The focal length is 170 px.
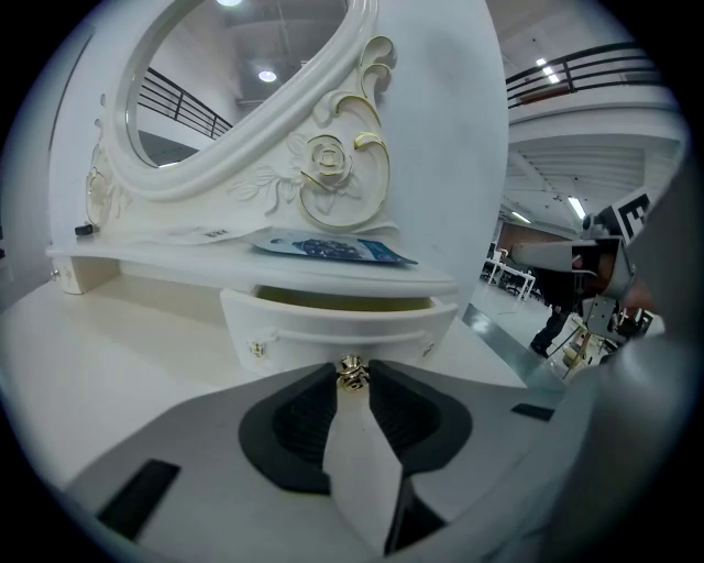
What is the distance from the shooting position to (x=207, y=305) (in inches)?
6.99

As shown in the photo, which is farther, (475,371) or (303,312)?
(475,371)

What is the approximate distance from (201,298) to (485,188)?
56.0cm

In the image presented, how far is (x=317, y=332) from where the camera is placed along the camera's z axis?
0.317 ft

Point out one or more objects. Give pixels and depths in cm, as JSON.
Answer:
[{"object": "drawer", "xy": [320, 329], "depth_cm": 9.6}, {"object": "gold knob", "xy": [350, 375], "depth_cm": 9.8}]

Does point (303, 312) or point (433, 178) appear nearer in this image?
point (303, 312)

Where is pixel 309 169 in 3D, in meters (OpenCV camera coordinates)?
(-0.047, -0.122, 0.165)

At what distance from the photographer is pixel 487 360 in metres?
0.164

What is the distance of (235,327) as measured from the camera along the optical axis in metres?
0.100

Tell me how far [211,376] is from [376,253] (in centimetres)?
19.0

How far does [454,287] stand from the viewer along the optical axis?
12.8cm

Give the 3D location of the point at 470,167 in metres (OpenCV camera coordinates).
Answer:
(0.243, -0.226, 0.258)

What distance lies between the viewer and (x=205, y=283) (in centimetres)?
20.7

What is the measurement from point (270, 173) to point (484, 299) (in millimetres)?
4235

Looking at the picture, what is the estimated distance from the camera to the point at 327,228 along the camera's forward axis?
0.211 metres

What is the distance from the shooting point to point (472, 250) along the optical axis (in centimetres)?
33.0

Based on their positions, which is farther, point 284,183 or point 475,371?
point 284,183

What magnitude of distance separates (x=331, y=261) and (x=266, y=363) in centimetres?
9.1
